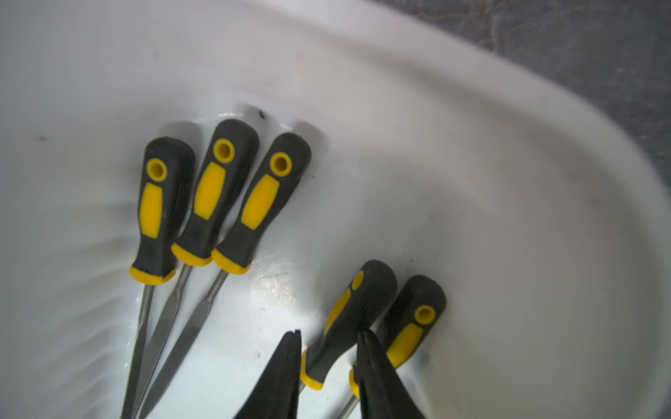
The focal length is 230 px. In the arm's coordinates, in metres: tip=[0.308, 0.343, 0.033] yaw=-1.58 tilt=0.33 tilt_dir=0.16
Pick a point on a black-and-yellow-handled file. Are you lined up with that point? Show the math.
Black-and-yellow-handled file: at (285, 162)
Going straight down, the gripper lands at: (331, 333)
Gap right in the image ≈ -0.019 m
Gap up in the image ≈ 0.067 m
Image right, in the arm's axes = (cos(yaw), sin(yaw)) = (cos(-1.58), sin(-1.58)) = (-0.009, -1.000)
Image up, in the arm's axes = (-sin(yaw), cos(yaw)) = (1.000, -0.009)
Move = gap right * image right + gap up * image up = -0.019 * (-0.009, -1.000) + 0.067 * (1.000, -0.009) = (0.067, 0.018) m
Target = tip + move = (0.308, 0.343) + (0.067, 0.018) = (0.375, 0.361) m
Distance to move = sqrt(0.067^2 + 0.018^2) = 0.069 m
Lined up (within 0.02 m)? 0.069 >= 0.02, so no
